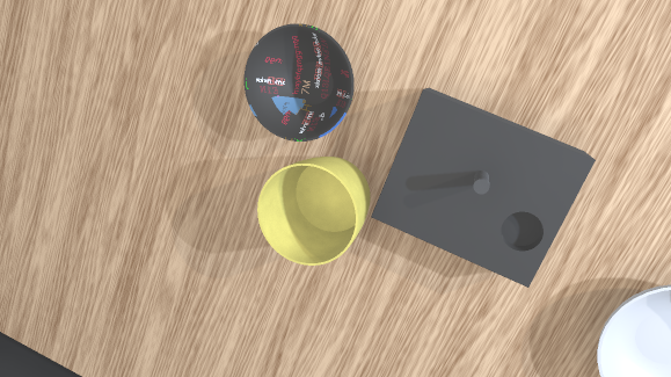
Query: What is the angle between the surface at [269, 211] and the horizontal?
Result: 88 degrees.
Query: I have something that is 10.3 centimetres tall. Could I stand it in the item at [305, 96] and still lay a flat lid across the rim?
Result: No.
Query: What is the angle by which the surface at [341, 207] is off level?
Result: 0 degrees.
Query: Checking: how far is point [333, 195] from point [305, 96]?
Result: 11.3 centimetres.
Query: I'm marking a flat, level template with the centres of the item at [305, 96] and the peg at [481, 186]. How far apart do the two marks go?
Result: 20.1 centimetres.
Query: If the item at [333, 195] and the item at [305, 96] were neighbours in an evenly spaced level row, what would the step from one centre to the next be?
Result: 12.5 centimetres.
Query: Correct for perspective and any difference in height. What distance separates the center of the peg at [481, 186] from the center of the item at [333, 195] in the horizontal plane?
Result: 16.8 centimetres.
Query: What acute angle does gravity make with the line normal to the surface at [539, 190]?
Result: 0 degrees.
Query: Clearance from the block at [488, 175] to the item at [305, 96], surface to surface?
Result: 6.1 centimetres.
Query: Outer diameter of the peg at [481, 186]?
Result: 1.4 centimetres.
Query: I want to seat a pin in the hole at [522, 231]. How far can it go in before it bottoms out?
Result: 1.5 centimetres.
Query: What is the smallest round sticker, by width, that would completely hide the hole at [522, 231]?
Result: 3.9 centimetres.
